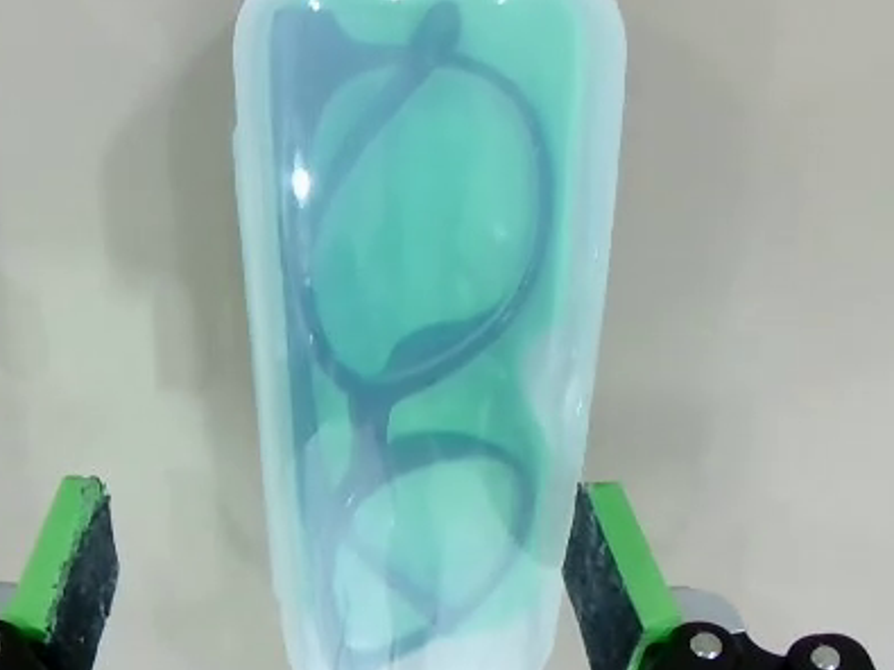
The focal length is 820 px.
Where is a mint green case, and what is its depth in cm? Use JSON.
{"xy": [433, 71], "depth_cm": 12.6}
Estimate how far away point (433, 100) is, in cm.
12.7
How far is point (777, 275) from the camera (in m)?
0.16
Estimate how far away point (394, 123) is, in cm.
12.8
